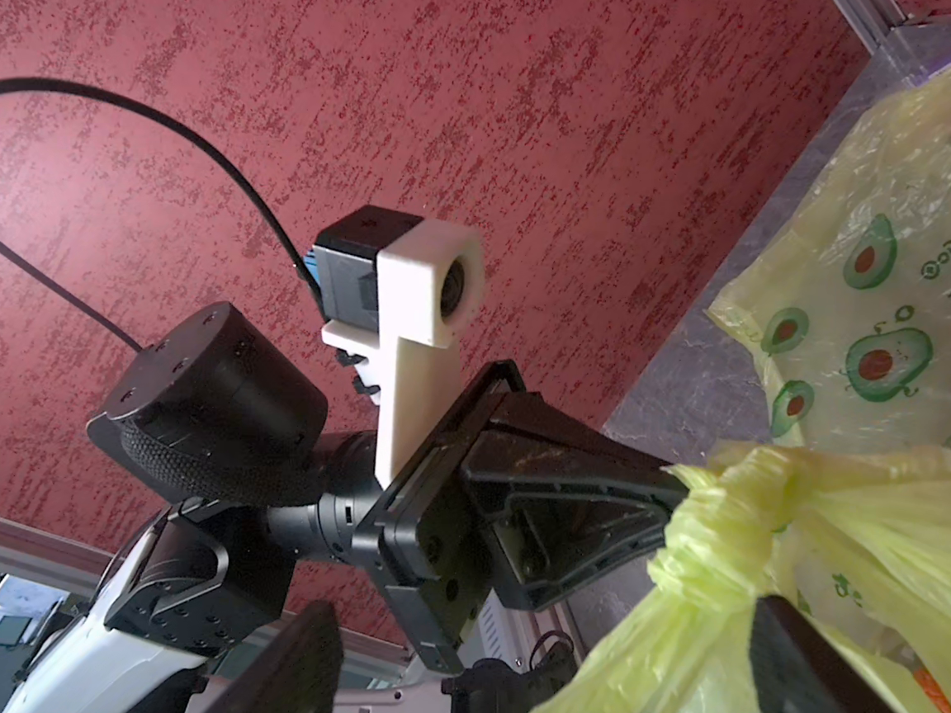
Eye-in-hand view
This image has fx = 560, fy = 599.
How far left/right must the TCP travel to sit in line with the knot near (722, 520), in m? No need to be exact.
0.05 right
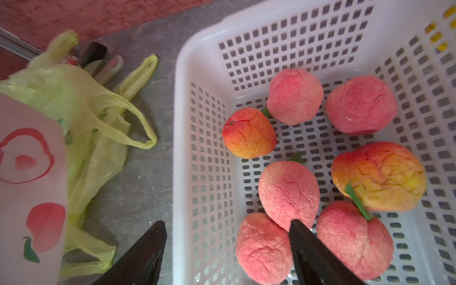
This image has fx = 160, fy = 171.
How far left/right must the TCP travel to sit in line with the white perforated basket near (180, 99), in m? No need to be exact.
0.05 left
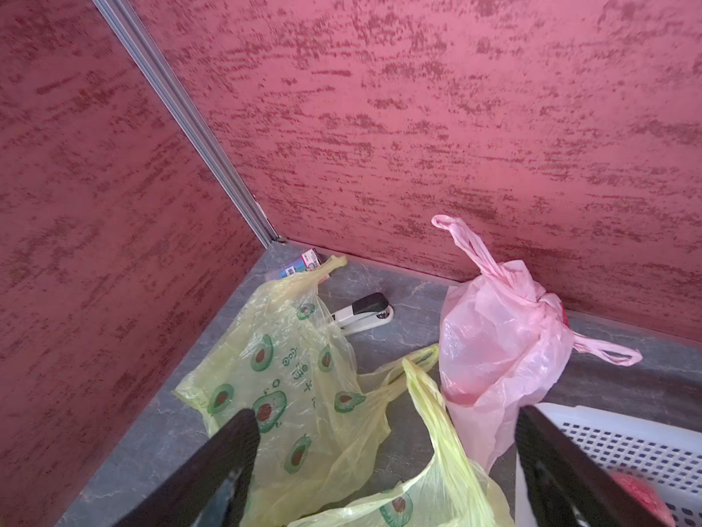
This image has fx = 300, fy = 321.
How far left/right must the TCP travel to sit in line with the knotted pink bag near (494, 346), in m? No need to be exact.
0.14 right
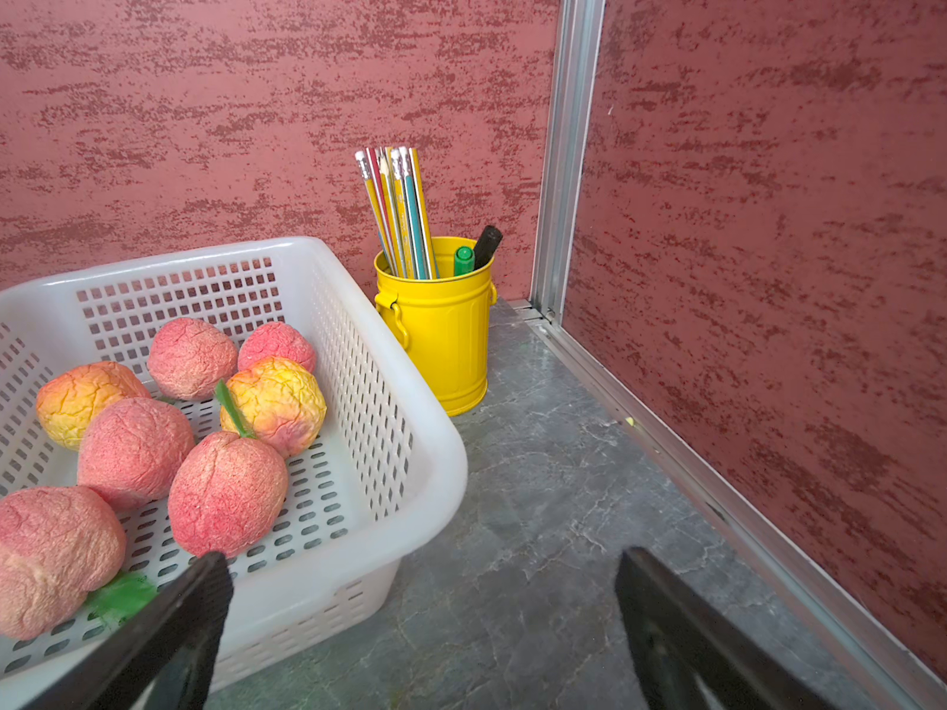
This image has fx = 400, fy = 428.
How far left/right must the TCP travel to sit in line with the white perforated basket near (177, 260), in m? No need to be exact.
0.22 left
